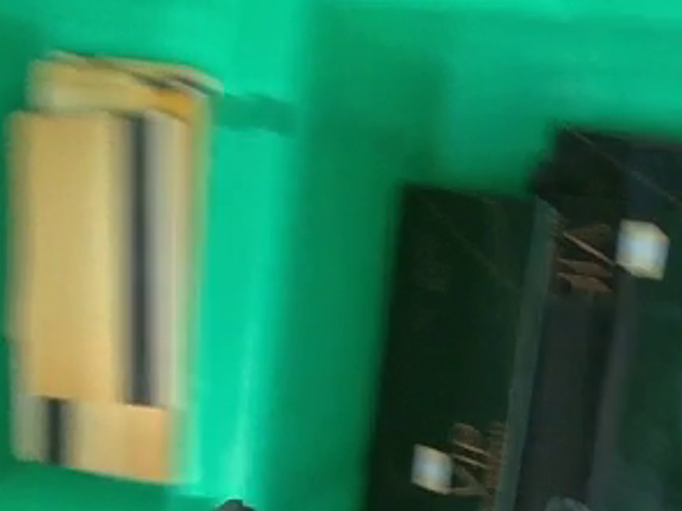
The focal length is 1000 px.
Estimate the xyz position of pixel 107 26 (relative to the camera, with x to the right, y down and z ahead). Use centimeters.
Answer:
(-6.3, -6.1, 28.9)

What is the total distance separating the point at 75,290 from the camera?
0.309 m

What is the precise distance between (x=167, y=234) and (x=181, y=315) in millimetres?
24

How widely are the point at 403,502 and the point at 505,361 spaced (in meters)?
0.051

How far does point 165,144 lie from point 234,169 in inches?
3.37

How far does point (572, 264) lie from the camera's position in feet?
0.801

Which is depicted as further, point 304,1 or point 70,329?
point 70,329

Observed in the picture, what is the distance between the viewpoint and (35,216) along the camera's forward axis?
0.313 metres

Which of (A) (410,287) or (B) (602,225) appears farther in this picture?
(A) (410,287)

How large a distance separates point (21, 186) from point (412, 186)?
0.404 ft

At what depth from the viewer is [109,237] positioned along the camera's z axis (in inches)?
11.99

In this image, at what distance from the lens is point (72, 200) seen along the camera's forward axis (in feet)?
1.009

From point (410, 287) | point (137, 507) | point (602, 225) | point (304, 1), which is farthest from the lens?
point (137, 507)

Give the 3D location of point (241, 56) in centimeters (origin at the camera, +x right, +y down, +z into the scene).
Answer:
(-2.0, -4.1, 21.7)

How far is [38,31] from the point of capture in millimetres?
311

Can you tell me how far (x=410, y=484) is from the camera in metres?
0.267

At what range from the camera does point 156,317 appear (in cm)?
30.1

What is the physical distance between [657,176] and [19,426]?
209 millimetres

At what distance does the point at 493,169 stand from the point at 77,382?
14.2 centimetres

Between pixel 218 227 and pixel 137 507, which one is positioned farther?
pixel 137 507

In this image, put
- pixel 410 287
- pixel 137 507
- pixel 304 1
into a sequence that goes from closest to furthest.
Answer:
pixel 304 1
pixel 410 287
pixel 137 507

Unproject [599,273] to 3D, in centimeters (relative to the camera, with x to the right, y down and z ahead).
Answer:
(6.4, 0.5, 24.3)

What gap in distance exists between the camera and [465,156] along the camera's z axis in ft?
0.906
